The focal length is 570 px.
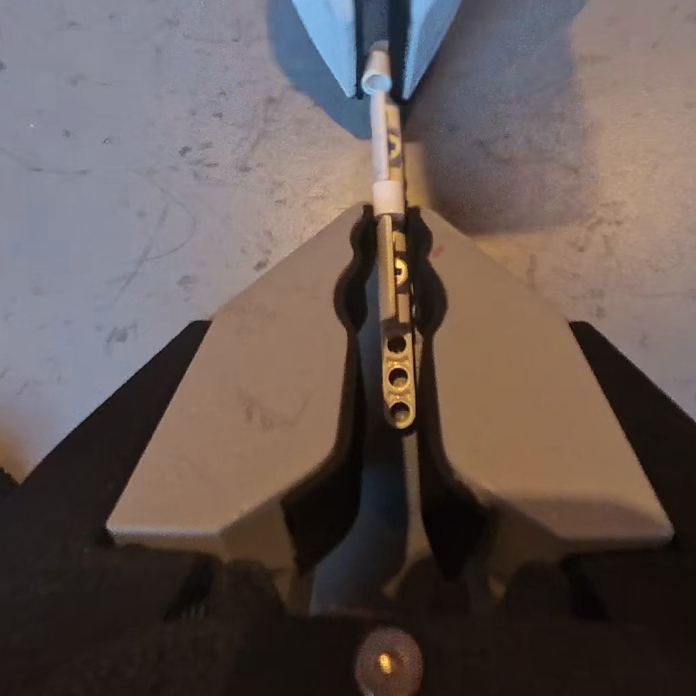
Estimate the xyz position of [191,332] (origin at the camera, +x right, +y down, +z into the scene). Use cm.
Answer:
(-2.5, -0.4, 9.6)

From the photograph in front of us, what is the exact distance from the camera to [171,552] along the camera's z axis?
0.225ft

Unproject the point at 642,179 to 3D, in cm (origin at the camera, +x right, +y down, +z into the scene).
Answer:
(8.0, -4.7, 14.3)

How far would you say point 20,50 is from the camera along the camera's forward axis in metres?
0.17

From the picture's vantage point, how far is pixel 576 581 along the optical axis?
2.49 inches

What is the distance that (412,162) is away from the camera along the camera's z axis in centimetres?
15.1

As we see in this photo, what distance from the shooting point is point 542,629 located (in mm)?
55

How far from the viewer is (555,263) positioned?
5.68 inches

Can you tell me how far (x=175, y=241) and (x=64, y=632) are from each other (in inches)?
4.46

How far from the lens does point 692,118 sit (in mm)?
142

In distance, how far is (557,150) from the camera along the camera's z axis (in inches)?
5.77

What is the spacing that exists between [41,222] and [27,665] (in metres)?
0.13

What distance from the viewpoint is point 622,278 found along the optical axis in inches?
5.58

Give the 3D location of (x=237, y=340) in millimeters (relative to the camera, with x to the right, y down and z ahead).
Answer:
(-17, -3, 93)
